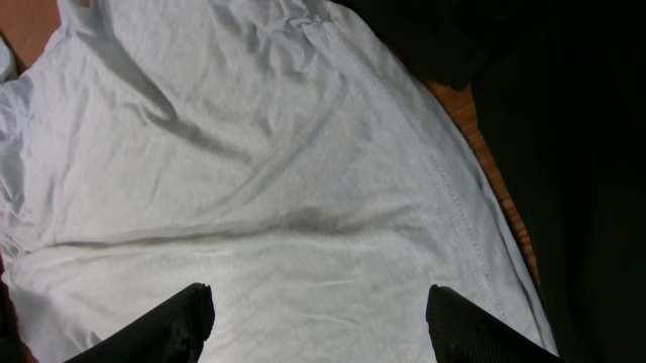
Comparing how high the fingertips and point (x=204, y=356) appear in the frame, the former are higher.
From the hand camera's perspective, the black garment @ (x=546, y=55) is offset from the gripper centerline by 6 cm up.
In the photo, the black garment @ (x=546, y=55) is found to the right of the gripper.
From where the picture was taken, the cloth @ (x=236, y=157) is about 26 cm away.
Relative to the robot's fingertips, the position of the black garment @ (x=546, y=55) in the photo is higher.
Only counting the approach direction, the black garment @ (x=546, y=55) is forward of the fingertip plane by 8 cm.
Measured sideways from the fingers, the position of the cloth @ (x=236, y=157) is 7 cm left.
